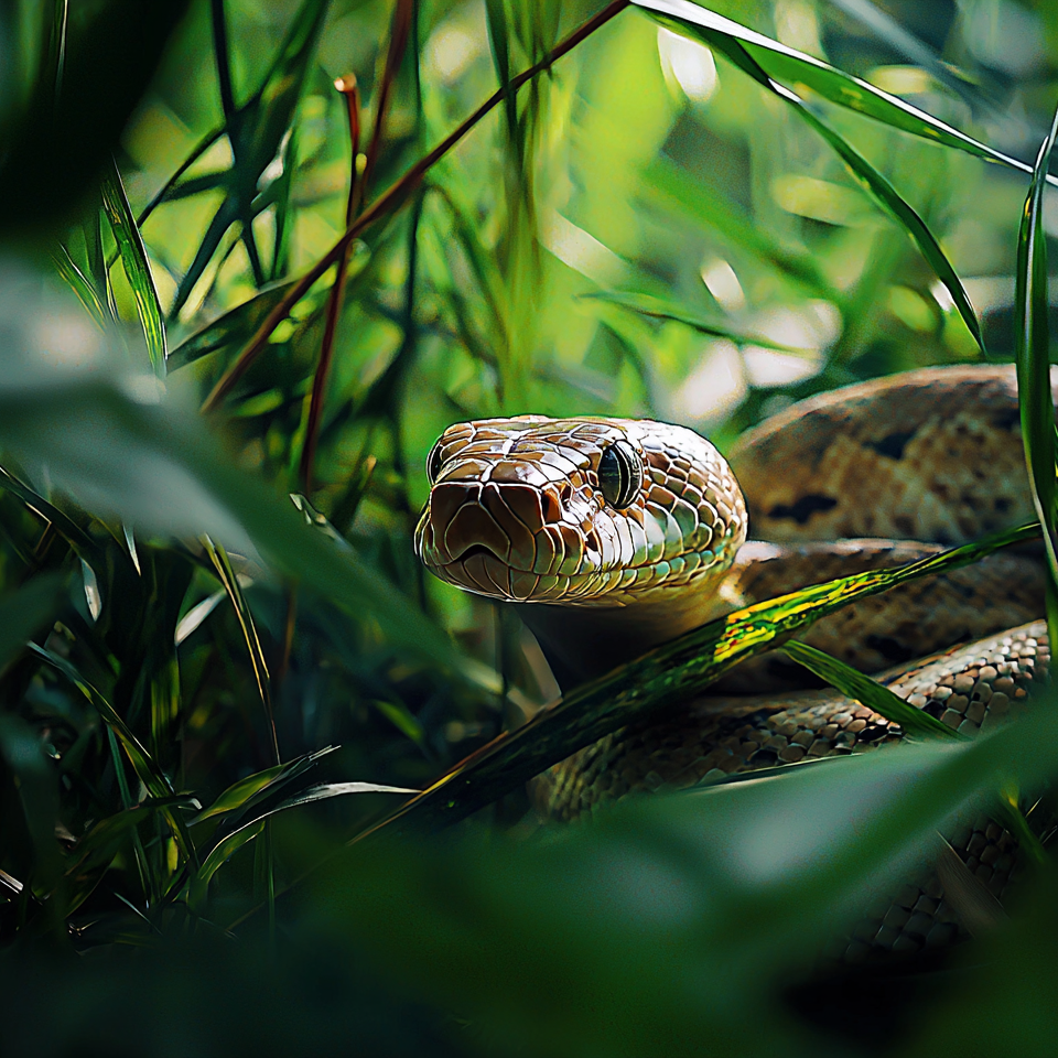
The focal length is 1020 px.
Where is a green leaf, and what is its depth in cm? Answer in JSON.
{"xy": [861, 179], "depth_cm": 13.7}
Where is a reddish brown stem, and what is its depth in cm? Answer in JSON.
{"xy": [333, 300], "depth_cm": 15.3}
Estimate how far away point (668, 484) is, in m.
0.191
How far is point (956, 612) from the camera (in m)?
0.209
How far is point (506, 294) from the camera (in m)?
0.189
